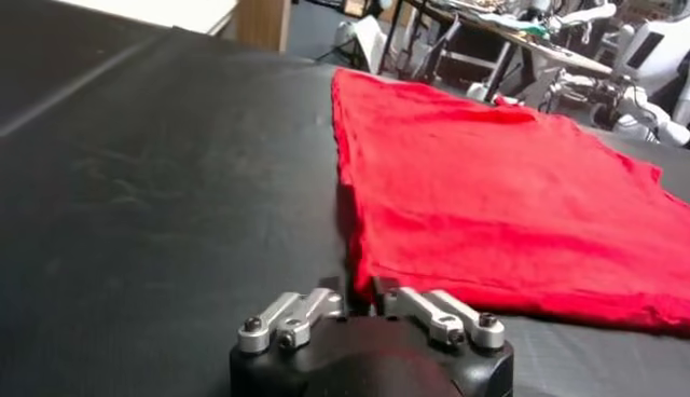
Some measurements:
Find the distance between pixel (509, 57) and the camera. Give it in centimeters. ~222.2 centimeters
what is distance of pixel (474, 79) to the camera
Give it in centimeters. ~378.1 centimeters
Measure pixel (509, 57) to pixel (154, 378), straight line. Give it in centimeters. ~254.4 centimeters
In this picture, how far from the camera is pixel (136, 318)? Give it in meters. ~0.173 meters
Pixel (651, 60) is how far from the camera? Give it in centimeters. ~164.7 centimeters
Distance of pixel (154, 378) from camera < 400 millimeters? yes
